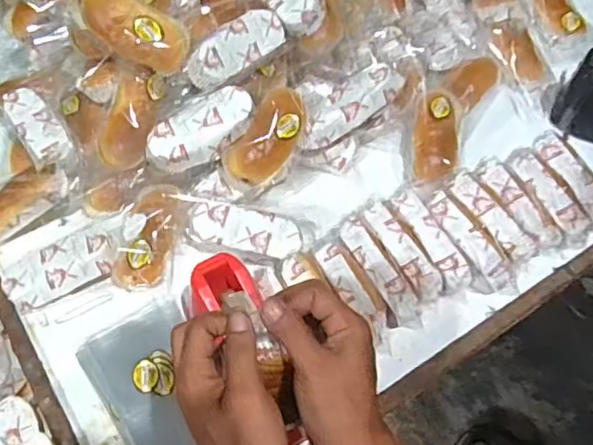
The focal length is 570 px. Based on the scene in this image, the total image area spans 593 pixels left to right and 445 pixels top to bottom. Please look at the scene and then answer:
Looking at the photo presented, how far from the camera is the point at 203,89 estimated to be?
0.705 m

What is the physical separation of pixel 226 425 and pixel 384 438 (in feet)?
0.353

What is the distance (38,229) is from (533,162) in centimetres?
67.0

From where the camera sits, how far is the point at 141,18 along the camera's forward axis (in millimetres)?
672

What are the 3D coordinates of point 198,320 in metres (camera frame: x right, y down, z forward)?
(-0.070, 0.068, 0.387)

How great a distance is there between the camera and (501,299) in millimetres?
737

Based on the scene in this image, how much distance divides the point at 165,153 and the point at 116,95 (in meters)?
0.110

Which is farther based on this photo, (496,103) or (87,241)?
(496,103)

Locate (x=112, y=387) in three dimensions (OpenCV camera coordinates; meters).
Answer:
(-0.212, 0.189, 0.625)

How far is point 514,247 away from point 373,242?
0.579 ft

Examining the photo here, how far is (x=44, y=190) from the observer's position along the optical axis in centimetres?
67.6

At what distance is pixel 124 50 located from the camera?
0.685m

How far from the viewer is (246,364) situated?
1.200 feet

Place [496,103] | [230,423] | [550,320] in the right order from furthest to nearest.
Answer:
[550,320], [496,103], [230,423]

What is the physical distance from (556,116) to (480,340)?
16.16 inches

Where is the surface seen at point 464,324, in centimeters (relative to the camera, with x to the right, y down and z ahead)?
(20.2, 12.7, 72.3)

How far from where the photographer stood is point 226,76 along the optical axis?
27.60 inches

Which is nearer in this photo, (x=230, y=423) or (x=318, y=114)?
(x=230, y=423)

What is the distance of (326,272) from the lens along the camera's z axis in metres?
0.672

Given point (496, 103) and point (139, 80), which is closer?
point (139, 80)

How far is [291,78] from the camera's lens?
795 millimetres

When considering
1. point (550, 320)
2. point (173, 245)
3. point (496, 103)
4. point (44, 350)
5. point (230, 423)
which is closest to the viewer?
point (230, 423)
